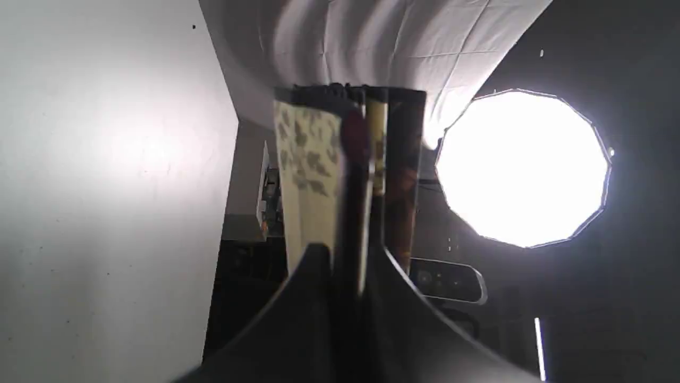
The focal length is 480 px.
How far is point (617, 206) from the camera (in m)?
4.18
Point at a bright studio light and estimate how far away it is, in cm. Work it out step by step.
Position in the image: (523, 163)
Opposite edges: (440, 147), (605, 188)
Span in the image = √((605 − 440)² + (188 − 147)²) = 170 px
Physical span ≈ 115.8 cm
Depth = focal length × physical span / span in the image = 480 × 115.8 / 170 = 327.0 cm
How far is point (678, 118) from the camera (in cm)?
360.9
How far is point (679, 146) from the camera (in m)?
3.63
